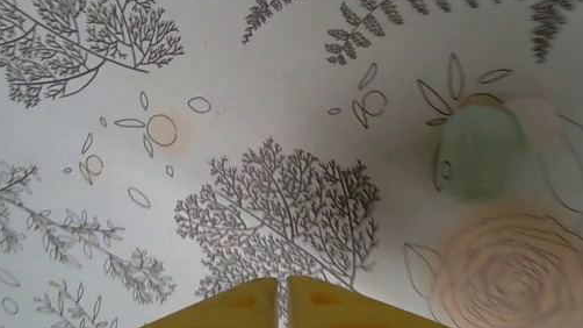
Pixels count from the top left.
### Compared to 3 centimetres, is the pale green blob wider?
nope

